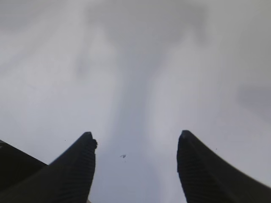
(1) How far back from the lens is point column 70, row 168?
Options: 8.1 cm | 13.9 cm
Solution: 8.1 cm
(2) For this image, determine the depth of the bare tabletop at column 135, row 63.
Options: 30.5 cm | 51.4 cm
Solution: 30.5 cm
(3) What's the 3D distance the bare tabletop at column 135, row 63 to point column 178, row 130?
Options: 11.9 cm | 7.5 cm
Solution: 11.9 cm
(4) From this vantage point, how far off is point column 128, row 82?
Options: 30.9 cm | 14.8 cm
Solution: 30.9 cm
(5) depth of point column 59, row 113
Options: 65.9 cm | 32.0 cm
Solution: 32.0 cm
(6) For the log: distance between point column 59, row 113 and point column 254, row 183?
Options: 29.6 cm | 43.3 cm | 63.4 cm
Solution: 29.6 cm
